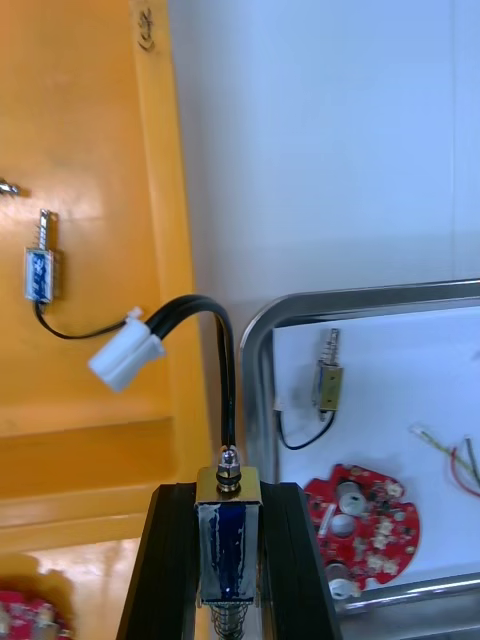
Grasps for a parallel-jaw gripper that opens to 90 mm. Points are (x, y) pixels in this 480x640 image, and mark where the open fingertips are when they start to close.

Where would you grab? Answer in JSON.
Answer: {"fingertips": [[301, 362], [352, 369]]}

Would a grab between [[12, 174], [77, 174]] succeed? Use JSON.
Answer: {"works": false, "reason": "misses"}

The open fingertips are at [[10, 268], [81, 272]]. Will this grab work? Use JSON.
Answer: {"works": true}

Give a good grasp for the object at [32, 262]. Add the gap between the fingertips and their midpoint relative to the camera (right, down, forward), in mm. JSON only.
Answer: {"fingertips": [[14, 271], [77, 273]], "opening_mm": 37, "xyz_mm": [-112, -23, 237]}

